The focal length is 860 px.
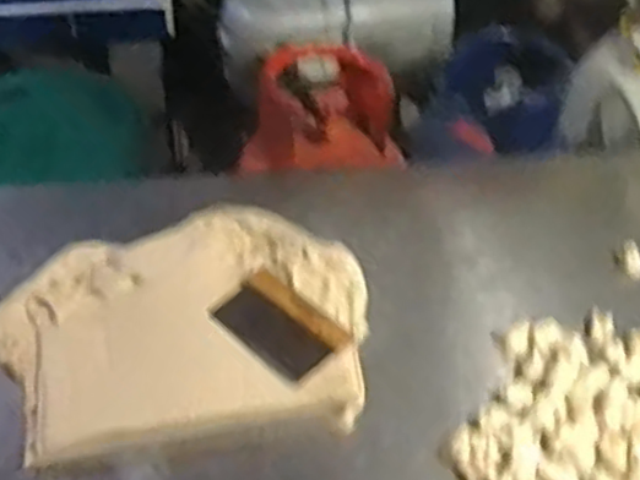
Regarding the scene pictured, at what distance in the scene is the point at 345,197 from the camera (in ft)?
4.234

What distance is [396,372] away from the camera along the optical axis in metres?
0.994

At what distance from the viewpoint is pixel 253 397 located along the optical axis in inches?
36.72

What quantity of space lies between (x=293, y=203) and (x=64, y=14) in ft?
2.815

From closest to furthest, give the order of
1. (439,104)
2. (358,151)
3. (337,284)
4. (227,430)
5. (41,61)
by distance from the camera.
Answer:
(227,430)
(337,284)
(358,151)
(439,104)
(41,61)

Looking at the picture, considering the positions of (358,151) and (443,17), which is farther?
(443,17)

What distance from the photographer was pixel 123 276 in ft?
3.412

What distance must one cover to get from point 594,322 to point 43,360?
646mm

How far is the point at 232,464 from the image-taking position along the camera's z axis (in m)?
0.896

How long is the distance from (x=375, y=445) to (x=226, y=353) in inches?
7.75

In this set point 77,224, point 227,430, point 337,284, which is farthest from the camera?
point 77,224

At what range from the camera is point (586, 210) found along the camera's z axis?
1237 mm

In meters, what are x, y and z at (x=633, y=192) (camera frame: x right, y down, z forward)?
(0.479, -0.072, 1.308)

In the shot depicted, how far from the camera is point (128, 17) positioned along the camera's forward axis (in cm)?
189.9

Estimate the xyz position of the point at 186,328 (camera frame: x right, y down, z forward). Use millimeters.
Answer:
(-154, 103, 989)

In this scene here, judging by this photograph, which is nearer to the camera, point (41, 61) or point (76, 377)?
point (76, 377)

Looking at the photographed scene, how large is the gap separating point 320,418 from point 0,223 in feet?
1.823

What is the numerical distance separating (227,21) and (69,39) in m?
0.452

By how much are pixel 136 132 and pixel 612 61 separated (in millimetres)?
995

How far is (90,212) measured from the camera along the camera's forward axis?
1249mm

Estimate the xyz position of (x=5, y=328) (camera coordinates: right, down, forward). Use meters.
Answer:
(-0.360, 0.102, 0.981)

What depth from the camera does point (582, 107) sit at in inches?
63.09

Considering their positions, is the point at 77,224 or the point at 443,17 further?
the point at 443,17
